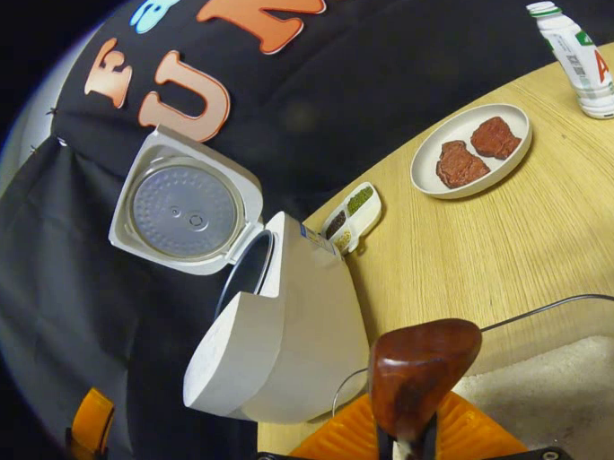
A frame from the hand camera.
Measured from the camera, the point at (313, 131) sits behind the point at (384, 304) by thirty-one centimetres.
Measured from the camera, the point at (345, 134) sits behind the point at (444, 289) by thirty-seven centimetres.
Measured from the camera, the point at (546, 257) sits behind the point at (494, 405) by four centimetres.
